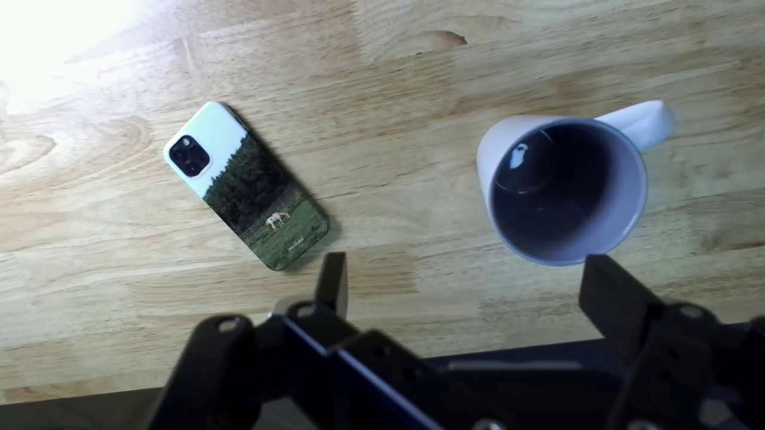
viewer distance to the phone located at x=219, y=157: 376 millimetres
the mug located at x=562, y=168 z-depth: 347 millimetres
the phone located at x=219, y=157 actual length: 147 millimetres
